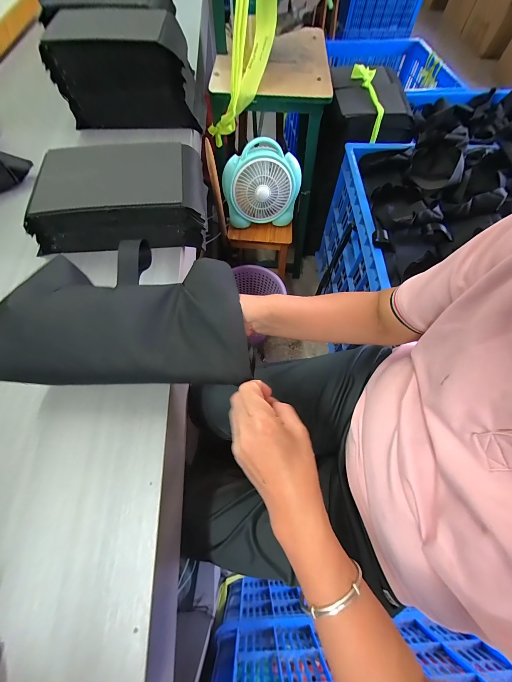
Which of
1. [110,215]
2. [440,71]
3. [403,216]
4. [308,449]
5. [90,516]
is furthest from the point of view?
[440,71]

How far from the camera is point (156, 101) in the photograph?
1.822 feet

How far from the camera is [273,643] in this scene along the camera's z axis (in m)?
0.557

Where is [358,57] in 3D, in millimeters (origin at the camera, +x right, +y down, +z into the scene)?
(633, -1749, 1630)

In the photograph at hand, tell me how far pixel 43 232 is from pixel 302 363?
1.575 ft

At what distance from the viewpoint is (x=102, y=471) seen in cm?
32.8

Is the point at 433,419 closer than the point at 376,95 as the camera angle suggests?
Yes

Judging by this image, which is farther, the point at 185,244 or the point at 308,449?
the point at 185,244

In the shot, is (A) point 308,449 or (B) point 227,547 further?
(B) point 227,547

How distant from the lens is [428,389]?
0.296m

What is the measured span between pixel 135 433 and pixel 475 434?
1.213 ft

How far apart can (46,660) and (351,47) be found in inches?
98.24

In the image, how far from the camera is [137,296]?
0.301 metres

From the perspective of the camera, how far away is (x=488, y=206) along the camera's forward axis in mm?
654

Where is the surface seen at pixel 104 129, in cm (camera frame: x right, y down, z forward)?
(-36.0, -50.3, 62.8)

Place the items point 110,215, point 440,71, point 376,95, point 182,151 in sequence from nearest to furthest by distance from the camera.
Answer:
point 110,215, point 182,151, point 376,95, point 440,71

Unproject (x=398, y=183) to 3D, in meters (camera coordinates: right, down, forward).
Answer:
(0.403, -0.447, 0.750)

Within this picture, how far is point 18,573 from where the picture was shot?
28.6cm

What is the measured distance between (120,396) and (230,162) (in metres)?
0.727

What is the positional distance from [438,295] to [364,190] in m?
0.644

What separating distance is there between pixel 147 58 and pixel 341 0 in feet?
7.554

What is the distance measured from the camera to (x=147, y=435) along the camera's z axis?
1.126 ft

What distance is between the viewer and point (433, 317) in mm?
303
